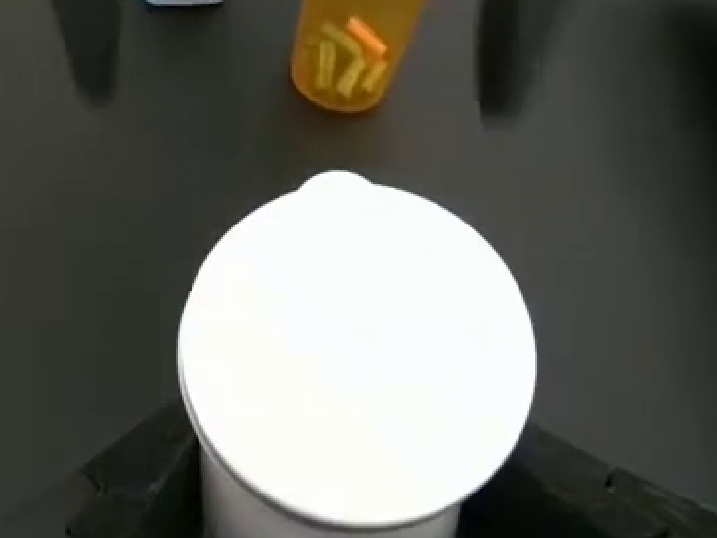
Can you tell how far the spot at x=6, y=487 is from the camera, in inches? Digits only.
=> 5.9
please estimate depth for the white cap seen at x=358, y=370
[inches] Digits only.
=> 2.9
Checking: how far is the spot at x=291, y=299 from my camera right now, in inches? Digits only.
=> 3.0
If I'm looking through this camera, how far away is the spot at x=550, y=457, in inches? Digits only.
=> 3.2
